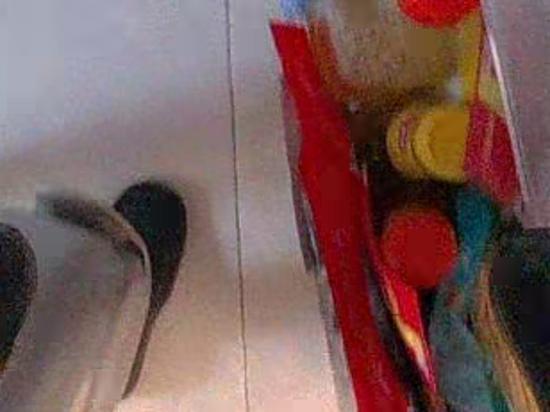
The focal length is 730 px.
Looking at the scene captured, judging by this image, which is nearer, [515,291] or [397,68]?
[515,291]

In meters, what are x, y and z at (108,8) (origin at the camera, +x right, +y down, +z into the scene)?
(-0.144, -0.170, 0.612)

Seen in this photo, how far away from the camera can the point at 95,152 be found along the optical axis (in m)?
0.618

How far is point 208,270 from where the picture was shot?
0.649 metres

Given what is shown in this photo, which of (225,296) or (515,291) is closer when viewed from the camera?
(515,291)

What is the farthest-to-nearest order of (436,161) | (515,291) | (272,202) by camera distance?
(272,202), (436,161), (515,291)

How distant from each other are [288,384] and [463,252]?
387 millimetres

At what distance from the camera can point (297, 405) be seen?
67.3 centimetres

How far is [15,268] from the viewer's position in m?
0.097

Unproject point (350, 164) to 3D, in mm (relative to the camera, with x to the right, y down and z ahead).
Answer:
(34, -19, 334)

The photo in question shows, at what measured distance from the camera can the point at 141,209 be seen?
1.905ft

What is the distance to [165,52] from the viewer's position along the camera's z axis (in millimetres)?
615

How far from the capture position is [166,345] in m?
0.661

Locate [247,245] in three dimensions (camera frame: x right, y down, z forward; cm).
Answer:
(-2.5, 3.4, 63.9)

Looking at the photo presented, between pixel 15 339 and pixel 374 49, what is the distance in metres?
0.233

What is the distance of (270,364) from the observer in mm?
669

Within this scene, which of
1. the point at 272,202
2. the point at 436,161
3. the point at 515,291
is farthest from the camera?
the point at 272,202

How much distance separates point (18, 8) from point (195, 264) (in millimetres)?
271

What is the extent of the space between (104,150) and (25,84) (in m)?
0.087

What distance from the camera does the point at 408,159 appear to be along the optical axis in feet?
1.032

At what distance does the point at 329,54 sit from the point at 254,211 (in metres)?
0.319

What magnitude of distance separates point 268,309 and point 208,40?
0.802ft

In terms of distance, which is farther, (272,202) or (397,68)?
(272,202)
